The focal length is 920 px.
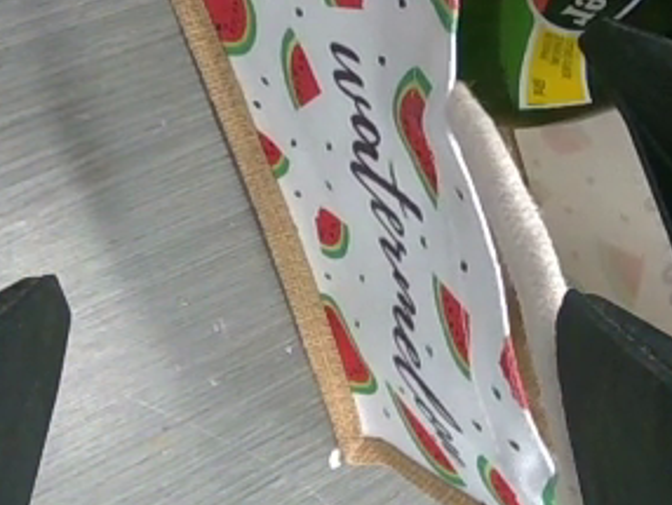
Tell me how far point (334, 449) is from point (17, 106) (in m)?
0.20

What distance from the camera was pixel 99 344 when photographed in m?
0.35

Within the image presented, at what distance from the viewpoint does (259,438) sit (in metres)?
0.39

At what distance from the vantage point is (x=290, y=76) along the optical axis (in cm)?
29.1

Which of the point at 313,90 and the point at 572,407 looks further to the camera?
the point at 313,90

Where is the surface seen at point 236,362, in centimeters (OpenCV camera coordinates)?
(-4.0, 4.4, 37.5)

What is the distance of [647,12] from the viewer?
256 mm

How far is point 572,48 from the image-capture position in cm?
27.0

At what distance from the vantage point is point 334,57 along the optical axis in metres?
0.26

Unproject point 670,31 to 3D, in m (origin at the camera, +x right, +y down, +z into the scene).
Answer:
(0.092, -0.061, 0.250)

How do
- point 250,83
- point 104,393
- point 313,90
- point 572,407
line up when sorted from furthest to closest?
point 104,393 → point 250,83 → point 313,90 → point 572,407

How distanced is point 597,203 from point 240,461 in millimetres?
183

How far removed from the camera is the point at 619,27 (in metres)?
0.25

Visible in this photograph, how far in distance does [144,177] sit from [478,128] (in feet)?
0.53

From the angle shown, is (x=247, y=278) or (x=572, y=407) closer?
(x=572, y=407)

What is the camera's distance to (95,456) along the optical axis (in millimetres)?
354

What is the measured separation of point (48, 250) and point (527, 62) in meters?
0.18

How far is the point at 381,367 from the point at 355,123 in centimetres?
10.9

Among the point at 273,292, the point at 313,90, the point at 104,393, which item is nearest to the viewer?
the point at 313,90

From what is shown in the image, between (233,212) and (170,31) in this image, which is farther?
(233,212)

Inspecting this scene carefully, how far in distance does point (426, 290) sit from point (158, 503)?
163 mm

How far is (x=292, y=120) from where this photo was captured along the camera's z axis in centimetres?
30.6

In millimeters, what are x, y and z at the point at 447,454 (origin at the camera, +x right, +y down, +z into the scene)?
(38, 69, 324)
